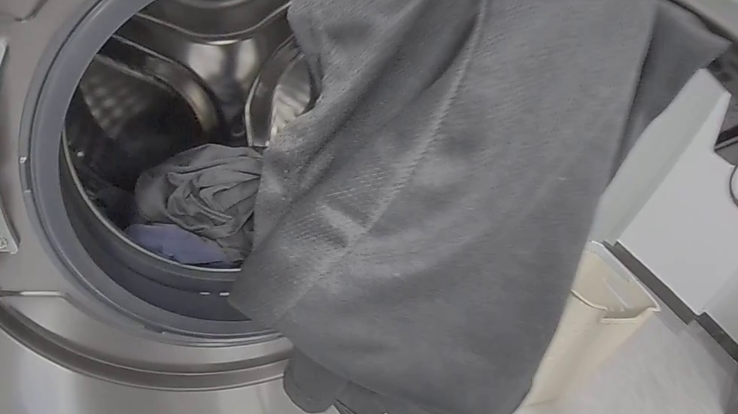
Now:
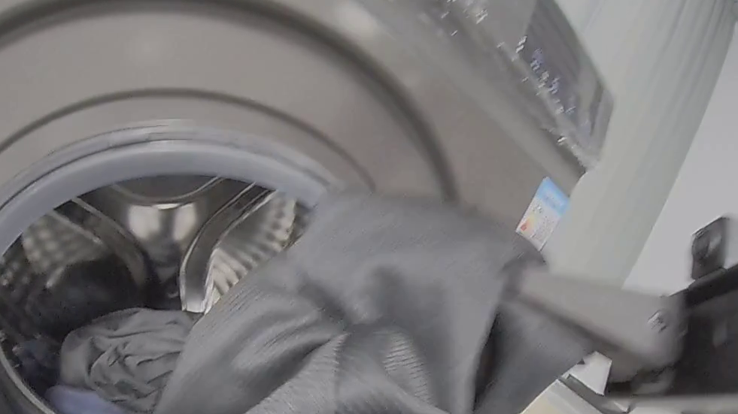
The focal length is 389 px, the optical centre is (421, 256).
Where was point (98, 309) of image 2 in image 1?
[165, 155]
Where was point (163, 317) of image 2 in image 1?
[233, 151]
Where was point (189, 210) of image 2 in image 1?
[249, 47]
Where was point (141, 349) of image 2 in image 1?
[215, 180]
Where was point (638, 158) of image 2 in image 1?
hidden
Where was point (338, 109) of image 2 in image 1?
out of view
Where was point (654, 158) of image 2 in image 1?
hidden
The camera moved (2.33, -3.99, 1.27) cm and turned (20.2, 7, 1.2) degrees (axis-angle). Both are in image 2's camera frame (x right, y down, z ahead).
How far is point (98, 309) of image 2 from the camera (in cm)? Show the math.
In image 1: (165, 155)
Lens distortion: too large to triangulate
Estimated depth ~ 41.3 cm
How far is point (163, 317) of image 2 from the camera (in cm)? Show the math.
In image 1: (233, 151)
Lens distortion: too large to triangulate
Estimated depth ~ 39.8 cm
